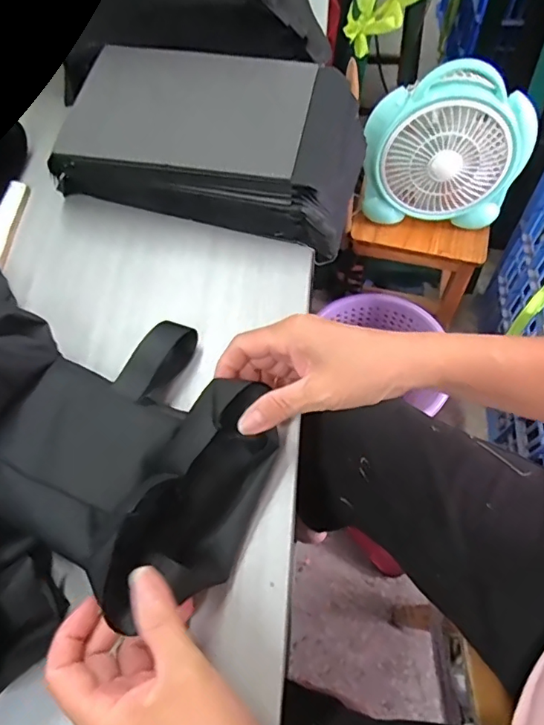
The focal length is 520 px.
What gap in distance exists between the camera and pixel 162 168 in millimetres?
458

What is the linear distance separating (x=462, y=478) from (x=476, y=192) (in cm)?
52.4

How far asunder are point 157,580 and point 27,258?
341 millimetres

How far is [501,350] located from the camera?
1.123 ft

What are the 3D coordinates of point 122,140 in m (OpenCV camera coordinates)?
(-0.146, -0.218, 0.509)

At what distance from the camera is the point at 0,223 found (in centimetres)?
51.0

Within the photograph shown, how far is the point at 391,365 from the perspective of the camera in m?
0.345

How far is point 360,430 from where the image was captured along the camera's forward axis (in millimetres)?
471

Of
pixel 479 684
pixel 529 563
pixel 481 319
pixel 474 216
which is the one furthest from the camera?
pixel 481 319

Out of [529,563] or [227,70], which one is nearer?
[529,563]

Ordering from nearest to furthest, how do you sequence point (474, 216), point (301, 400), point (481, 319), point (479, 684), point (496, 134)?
1. point (301, 400)
2. point (479, 684)
3. point (496, 134)
4. point (474, 216)
5. point (481, 319)

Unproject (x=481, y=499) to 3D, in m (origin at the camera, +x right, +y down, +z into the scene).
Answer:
(0.180, 0.117, 0.445)

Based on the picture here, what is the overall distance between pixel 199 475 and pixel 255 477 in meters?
0.044

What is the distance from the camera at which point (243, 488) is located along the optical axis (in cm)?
39.2

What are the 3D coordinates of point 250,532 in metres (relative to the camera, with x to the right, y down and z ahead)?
(-0.016, 0.125, 0.382)

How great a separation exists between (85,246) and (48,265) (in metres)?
0.038

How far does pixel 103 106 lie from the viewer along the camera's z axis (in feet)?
1.680

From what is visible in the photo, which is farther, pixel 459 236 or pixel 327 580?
pixel 327 580

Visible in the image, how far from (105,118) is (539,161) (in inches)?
36.55

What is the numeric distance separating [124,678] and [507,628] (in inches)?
12.46

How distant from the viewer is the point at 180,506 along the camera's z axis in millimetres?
366

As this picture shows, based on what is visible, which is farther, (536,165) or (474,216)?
(536,165)

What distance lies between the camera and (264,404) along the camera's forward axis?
357 millimetres
